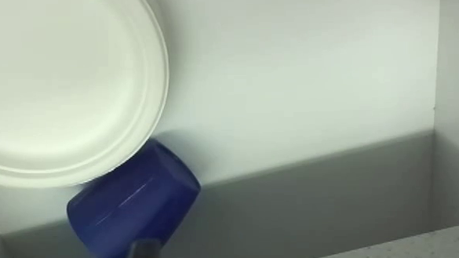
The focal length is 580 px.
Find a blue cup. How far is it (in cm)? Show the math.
Location: (133, 205)
Edge pixels: (84, 243), (189, 169)
Span in pixels = √((189 − 84)² + (243 − 169)²) = 128 px
Physical span ≈ 9.6 cm
Depth = focal length × physical span ÷ span in pixels = 580 × 9.6 ÷ 128 = 43.5 cm
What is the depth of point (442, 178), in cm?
46.1
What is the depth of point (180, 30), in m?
0.392
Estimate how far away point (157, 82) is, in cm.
36.3
